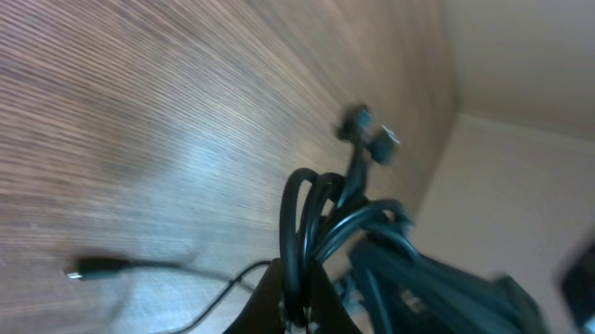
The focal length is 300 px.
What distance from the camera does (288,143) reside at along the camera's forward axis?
0.932ft

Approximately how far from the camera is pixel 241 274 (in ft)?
0.962

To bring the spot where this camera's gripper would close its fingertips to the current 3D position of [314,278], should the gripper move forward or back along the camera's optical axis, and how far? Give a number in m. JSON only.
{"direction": "back", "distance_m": 0.018}

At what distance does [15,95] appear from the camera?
0.128m

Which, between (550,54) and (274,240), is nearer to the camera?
(274,240)

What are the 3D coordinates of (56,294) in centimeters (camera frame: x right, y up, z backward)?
(-13.6, -7.2, -16.8)

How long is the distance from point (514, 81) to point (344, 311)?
68.0 cm

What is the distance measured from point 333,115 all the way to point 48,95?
245mm

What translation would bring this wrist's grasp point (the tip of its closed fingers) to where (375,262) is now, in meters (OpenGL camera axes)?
(0.040, -0.014, -0.056)

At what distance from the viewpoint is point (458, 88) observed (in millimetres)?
683

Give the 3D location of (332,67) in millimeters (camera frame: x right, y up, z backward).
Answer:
(34, 99, -296)

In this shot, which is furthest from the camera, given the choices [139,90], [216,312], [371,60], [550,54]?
[550,54]

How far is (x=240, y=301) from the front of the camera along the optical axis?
307 mm

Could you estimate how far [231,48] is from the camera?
0.203m

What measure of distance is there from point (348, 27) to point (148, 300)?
293 mm

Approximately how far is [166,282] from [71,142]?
0.415ft

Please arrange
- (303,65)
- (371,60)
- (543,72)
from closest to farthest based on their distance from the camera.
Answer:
(303,65) < (371,60) < (543,72)

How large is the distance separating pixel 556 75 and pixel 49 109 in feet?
2.247

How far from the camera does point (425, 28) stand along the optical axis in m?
0.439

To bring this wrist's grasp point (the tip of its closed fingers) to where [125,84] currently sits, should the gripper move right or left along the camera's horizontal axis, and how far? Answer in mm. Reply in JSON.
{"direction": "left", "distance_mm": 92}

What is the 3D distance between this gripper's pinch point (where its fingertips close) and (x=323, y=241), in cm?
1.5

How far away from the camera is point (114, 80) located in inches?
6.13

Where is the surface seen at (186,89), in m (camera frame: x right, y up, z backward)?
(-0.070, 0.049, -0.187)

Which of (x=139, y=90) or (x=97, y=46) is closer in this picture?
(x=97, y=46)

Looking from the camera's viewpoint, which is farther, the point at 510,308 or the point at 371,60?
the point at 371,60

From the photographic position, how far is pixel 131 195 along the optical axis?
0.183 m

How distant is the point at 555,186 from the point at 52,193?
2.885 feet
